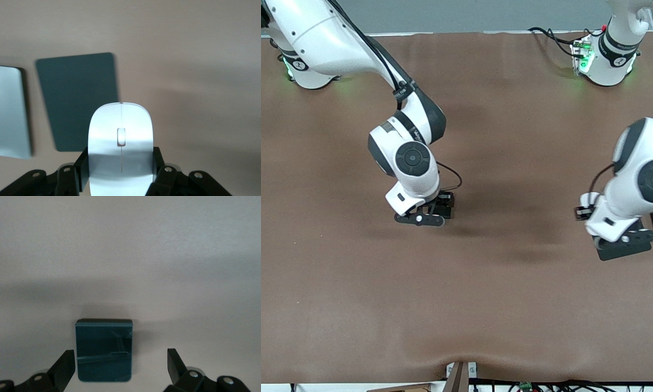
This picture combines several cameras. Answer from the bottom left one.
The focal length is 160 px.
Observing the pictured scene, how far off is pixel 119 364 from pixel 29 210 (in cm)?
21.1

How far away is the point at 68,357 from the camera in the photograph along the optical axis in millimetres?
135

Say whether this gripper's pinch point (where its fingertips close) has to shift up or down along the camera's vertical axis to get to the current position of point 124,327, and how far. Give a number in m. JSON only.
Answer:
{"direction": "up", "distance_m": 0.021}

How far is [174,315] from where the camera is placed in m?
0.21

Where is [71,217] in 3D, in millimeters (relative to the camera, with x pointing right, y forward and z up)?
(-69, 181, 89)

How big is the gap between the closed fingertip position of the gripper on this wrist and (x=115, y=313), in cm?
5.5

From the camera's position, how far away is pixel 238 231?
0.618 feet

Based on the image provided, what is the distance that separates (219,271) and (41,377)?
211 mm

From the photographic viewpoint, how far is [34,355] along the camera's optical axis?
0.689 ft

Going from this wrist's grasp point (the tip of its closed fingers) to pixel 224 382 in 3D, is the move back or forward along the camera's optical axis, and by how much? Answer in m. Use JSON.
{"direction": "back", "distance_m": 0.070}

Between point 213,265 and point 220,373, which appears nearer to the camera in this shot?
point 213,265

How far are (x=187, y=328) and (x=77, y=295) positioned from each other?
0.15 meters

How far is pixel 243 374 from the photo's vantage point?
0.23 meters

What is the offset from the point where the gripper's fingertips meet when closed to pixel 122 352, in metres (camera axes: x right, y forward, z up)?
(-0.001, 0.033, -0.013)

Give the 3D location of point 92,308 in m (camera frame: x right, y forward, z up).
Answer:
(-0.051, 0.202, -0.018)

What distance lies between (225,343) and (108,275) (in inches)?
7.22

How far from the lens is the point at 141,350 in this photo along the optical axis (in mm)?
215

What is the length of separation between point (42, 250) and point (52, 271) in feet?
0.09

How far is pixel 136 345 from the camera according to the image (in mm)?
213

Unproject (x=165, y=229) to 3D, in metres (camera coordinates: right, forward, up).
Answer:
(0.040, 0.186, 0.078)

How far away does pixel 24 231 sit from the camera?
18.2 cm

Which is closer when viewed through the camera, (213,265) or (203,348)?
(213,265)

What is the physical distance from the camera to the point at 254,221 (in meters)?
0.19

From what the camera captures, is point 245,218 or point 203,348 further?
point 203,348

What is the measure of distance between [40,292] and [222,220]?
238 millimetres
